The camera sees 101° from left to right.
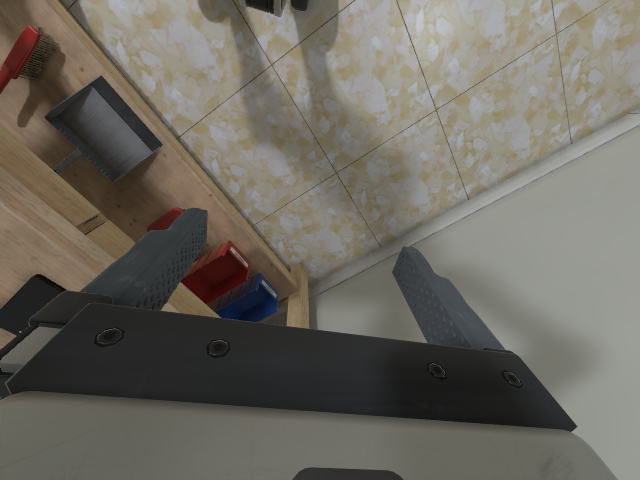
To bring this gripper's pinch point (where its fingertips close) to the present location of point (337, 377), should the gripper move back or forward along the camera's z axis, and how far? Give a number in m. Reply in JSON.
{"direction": "back", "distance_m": 0.097}

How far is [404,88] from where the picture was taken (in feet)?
3.576

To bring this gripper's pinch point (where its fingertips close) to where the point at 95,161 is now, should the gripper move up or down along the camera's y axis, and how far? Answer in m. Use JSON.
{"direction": "up", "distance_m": 0.269}

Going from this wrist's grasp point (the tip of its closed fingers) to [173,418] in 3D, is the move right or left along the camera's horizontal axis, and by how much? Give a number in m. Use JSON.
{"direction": "left", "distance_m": 0.016}

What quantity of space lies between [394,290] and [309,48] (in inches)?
40.90

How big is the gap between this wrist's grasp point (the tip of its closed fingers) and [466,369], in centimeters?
10.2

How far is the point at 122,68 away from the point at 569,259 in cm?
172.5

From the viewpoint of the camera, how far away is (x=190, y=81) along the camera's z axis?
1.037m

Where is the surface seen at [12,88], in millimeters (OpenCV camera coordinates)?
(-947, -467, 813)

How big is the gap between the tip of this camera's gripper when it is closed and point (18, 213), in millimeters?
460

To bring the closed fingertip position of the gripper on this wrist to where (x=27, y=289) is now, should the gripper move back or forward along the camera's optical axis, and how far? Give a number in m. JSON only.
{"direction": "forward", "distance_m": 0.254}

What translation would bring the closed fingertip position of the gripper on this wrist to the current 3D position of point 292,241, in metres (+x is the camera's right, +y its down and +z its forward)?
(-0.139, 0.006, 1.248)

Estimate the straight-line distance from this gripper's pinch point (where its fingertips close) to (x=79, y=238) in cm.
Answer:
45.9

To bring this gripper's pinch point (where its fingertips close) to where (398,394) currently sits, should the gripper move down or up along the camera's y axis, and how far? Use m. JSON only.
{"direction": "down", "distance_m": 0.030}

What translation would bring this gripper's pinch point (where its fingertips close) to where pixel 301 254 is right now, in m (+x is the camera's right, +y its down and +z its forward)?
(-0.094, 0.077, 1.289)

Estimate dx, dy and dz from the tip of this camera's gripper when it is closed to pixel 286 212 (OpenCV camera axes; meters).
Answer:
(-0.160, -0.140, 1.168)

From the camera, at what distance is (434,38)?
1015mm

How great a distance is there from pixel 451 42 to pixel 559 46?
1.457 ft

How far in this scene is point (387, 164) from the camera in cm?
123.5

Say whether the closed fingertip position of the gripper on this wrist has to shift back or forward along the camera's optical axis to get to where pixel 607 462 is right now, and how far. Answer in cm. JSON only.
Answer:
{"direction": "forward", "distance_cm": 36.7}
